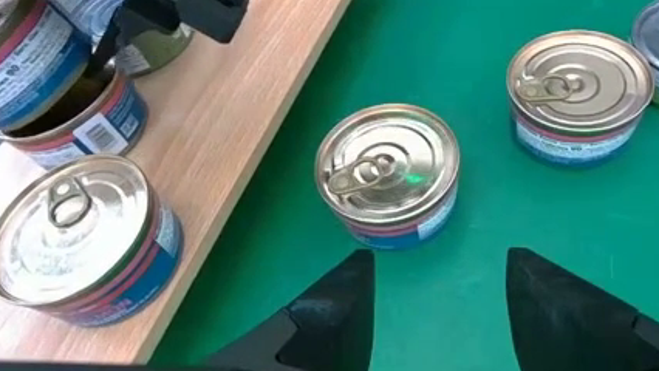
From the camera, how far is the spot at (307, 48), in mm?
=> 361 millimetres.
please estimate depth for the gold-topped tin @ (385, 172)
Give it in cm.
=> 28.8 centimetres.
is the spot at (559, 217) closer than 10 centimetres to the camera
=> No.
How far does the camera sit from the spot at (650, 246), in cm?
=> 26.5 centimetres.
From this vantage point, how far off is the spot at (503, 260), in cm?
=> 28.3 centimetres.
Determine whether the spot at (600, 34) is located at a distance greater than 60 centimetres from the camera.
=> No.
